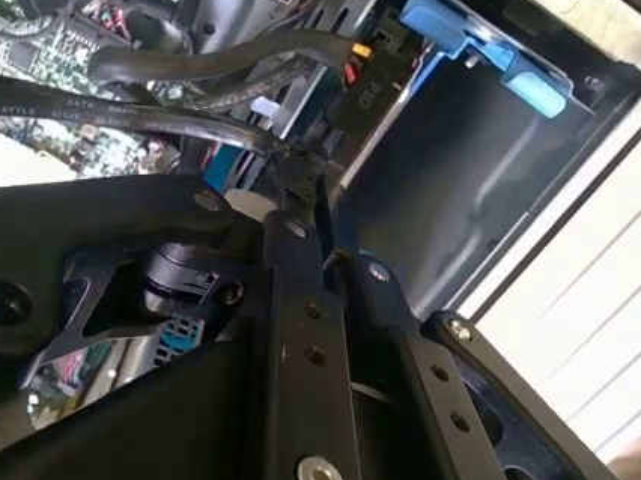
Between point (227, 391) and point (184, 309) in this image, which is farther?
point (184, 309)

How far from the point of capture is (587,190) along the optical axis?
0.161 m

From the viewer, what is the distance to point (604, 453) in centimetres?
45.4

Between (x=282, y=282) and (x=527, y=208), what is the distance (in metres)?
0.101

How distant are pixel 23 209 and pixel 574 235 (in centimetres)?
33.8

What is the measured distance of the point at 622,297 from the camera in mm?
384

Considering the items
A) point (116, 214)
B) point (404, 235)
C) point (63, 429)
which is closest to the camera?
point (63, 429)

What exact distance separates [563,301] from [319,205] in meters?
0.286

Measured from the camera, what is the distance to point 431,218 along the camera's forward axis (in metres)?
0.223

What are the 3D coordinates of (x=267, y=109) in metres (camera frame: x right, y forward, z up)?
(-0.019, 0.210, 0.047)

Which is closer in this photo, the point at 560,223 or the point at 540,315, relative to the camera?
the point at 560,223

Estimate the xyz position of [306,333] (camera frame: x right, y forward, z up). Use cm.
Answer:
(-0.2, 8.7, -1.4)

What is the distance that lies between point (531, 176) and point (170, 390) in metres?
0.140

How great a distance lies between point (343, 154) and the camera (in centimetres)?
16.6

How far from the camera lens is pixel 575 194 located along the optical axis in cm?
16.2

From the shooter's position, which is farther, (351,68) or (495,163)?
(495,163)

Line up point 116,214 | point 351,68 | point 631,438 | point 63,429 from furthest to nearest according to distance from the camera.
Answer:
1. point 631,438
2. point 351,68
3. point 116,214
4. point 63,429

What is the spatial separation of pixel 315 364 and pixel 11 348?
0.039 metres

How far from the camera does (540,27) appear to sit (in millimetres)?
144

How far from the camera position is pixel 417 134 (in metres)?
0.264

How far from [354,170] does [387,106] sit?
2.2 cm

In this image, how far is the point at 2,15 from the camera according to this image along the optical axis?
26.3 centimetres

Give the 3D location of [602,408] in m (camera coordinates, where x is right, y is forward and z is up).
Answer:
(0.196, 0.432, -0.118)
